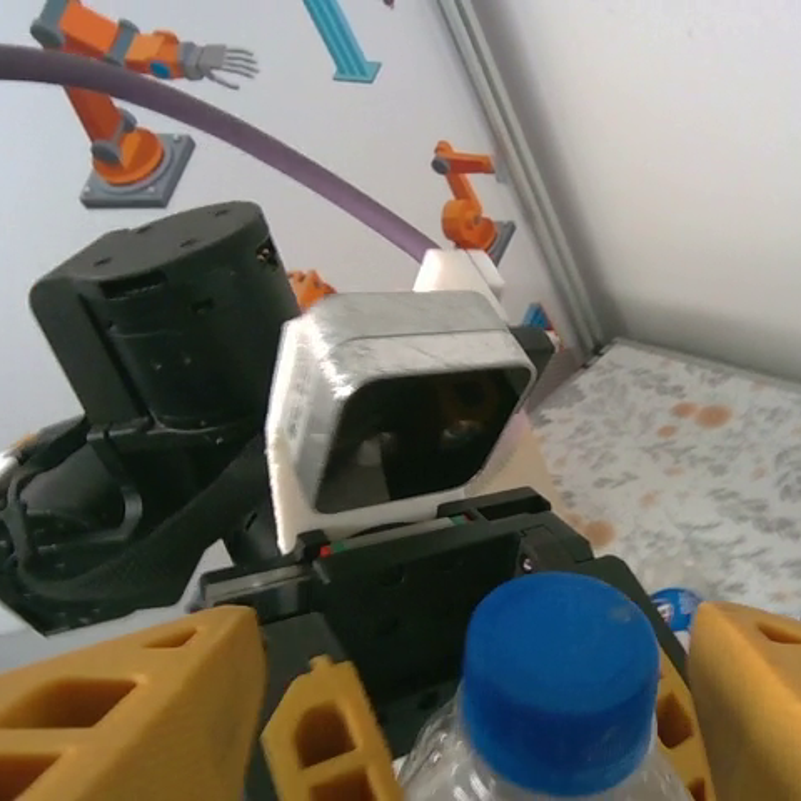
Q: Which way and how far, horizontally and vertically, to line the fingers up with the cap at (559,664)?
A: right: 12 mm; down: 5 mm
